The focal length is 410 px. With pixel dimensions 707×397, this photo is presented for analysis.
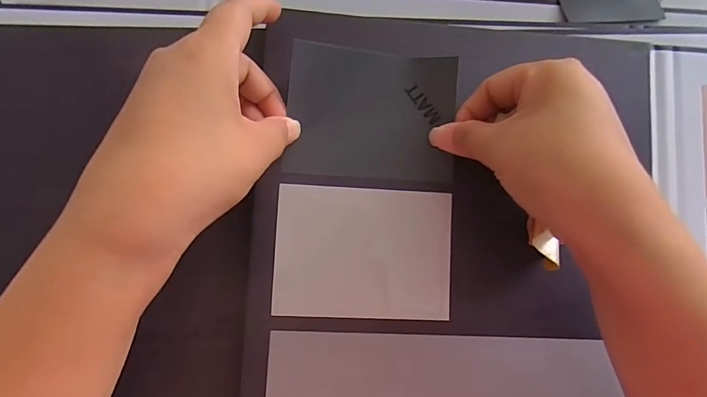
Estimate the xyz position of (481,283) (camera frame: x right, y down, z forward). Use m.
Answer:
(0.080, 0.053, 0.256)

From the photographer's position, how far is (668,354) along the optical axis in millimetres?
175

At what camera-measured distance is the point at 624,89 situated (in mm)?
280

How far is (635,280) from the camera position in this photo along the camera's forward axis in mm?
170

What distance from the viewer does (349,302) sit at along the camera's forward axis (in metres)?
0.26

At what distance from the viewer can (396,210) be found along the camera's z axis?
0.877 ft

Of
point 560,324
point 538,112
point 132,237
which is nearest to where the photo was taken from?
point 132,237

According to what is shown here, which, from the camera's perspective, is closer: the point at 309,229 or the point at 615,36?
the point at 309,229

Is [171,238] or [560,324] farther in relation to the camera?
[560,324]

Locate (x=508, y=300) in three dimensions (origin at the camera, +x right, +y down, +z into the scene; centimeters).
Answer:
(9.5, 6.3, 25.1)

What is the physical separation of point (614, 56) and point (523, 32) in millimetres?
68

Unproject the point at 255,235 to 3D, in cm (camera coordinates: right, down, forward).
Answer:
(-5.9, 2.2, 24.7)

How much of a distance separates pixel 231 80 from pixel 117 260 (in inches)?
3.50

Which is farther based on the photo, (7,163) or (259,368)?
(7,163)

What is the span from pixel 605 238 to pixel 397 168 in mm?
129

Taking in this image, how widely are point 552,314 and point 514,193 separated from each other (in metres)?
0.09

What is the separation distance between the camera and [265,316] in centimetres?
24.3

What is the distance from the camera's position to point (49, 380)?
0.514 ft

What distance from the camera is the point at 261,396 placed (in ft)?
0.79

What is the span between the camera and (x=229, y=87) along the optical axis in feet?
0.60

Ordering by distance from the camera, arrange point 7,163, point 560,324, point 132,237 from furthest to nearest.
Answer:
1. point 7,163
2. point 560,324
3. point 132,237

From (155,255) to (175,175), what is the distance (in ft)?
0.11

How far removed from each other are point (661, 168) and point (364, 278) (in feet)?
0.71
